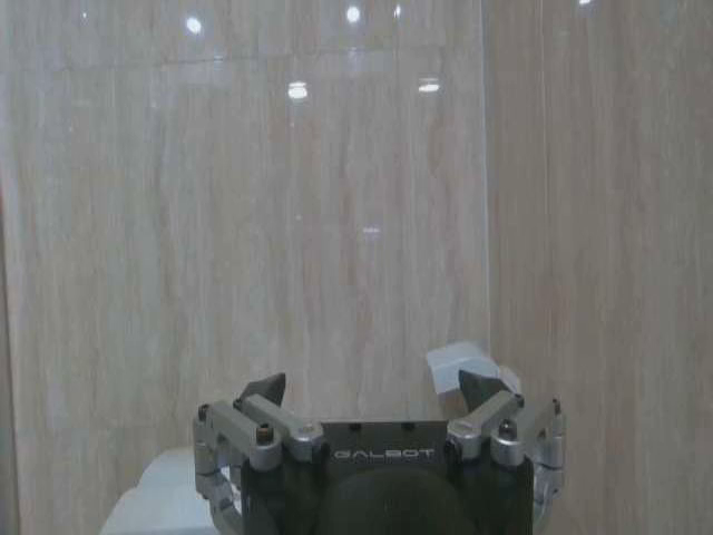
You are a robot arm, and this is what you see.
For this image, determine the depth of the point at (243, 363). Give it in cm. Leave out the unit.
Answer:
77.8
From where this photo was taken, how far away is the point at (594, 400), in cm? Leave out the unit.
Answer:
43.5
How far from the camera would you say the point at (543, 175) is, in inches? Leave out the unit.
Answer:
21.3
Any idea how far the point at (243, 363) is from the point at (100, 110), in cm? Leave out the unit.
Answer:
52.0
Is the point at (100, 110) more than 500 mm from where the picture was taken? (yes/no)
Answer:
Yes.
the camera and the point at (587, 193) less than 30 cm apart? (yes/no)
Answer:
No.
